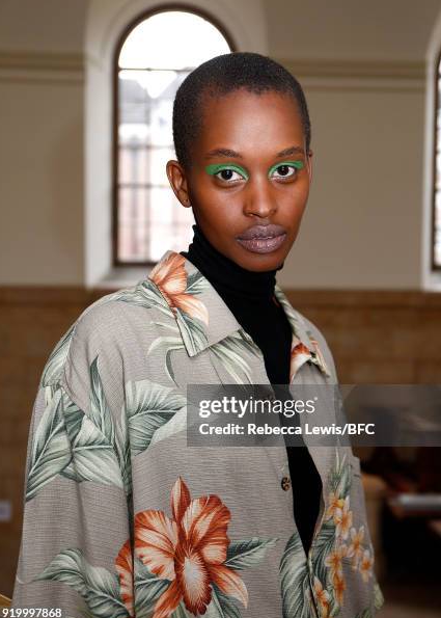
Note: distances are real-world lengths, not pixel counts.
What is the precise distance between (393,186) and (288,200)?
4.56 metres

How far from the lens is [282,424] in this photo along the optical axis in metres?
1.15

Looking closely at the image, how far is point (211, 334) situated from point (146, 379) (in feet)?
0.34

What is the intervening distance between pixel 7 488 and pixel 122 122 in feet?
8.64

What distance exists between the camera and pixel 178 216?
620 cm

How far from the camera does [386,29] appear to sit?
5.39 meters

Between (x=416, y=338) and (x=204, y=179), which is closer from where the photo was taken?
(x=204, y=179)

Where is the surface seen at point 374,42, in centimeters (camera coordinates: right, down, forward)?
(97, -168, 539)

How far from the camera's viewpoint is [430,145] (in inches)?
227

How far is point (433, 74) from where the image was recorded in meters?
5.79

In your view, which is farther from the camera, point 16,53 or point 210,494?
point 16,53

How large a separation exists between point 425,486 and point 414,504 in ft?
0.75

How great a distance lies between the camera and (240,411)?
3.59ft

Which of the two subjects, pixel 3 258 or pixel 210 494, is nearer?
pixel 210 494

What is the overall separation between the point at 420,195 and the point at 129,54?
2279 mm

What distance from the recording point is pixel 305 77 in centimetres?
535

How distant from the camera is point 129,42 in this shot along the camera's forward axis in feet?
19.8

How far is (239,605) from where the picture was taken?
1.05m

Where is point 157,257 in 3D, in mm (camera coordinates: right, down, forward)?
(-456, -374, 6180)

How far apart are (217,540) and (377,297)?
15.1 feet

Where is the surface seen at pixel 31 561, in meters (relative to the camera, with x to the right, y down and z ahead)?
(-0.22, 0.30, 1.02)
